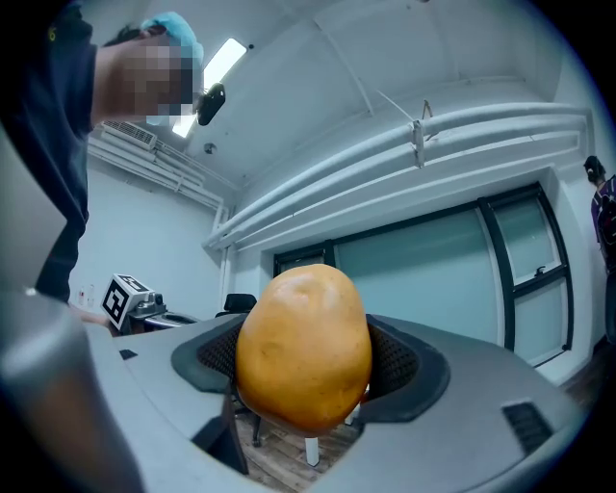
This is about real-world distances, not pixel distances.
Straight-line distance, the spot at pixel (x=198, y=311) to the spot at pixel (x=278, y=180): 2.58 m.
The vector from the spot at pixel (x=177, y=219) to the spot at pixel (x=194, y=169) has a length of 0.95 m.
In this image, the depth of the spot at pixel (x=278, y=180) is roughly 2.19 m.
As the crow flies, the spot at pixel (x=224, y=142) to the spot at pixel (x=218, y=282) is 2.50 m.
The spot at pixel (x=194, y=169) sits 2.11 m from the camera.
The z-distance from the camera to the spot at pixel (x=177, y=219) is 2.03 m.
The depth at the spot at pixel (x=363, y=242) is 1.65 m.
